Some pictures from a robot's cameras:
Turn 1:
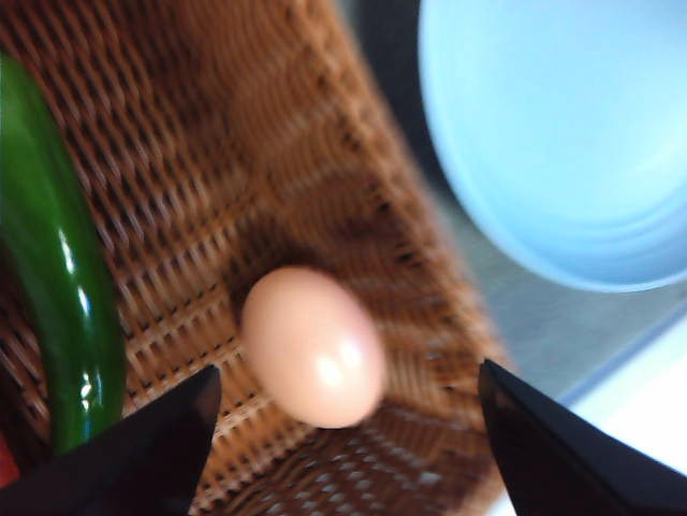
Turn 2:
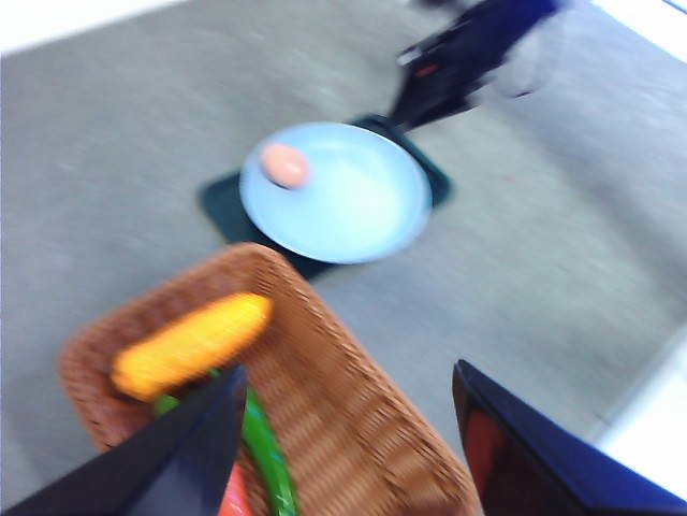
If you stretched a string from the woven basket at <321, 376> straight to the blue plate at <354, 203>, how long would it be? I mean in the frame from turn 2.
0.223 m.
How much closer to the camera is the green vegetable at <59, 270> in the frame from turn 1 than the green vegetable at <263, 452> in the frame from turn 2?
0.235 m.
